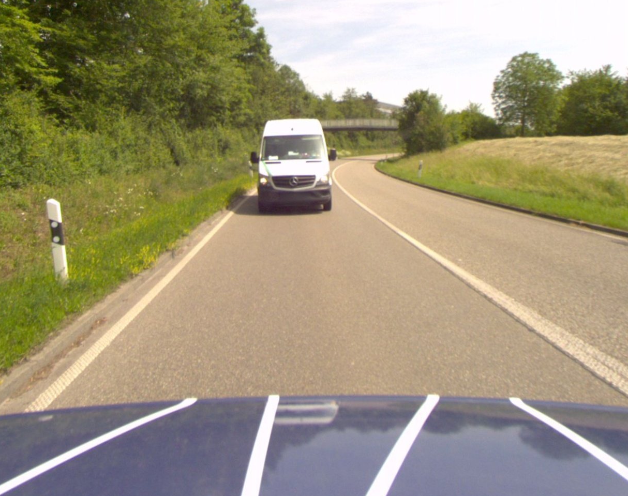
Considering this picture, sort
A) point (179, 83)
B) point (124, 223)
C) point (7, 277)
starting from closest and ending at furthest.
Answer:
point (7, 277) < point (124, 223) < point (179, 83)

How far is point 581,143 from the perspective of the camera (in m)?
25.0

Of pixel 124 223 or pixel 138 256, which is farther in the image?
pixel 124 223

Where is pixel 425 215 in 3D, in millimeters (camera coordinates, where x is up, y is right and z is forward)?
(897, 2756, 12259)

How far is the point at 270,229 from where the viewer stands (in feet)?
34.3

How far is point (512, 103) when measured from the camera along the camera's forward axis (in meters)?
55.2

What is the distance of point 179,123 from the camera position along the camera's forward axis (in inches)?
995

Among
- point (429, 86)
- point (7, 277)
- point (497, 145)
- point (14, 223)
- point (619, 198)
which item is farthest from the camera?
point (429, 86)

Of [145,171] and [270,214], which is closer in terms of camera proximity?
[270,214]

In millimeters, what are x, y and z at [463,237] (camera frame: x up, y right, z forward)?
(256, 2735, 9178)

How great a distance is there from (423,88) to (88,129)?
176 feet

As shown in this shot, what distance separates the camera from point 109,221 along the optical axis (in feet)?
34.9

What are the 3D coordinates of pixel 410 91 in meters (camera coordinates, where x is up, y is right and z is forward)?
(20.21, 12.28, 59.42)

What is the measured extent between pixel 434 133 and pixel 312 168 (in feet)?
119

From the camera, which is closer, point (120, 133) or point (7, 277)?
point (7, 277)

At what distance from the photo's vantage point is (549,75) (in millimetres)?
52663

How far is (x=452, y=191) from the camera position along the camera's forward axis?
1806cm

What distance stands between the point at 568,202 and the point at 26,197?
43.8 ft

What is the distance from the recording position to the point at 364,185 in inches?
866

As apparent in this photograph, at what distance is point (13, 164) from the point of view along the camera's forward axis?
9262 mm

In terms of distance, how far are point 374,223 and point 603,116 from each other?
6281cm

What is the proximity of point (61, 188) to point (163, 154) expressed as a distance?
28.0 feet

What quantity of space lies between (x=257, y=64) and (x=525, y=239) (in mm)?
44057
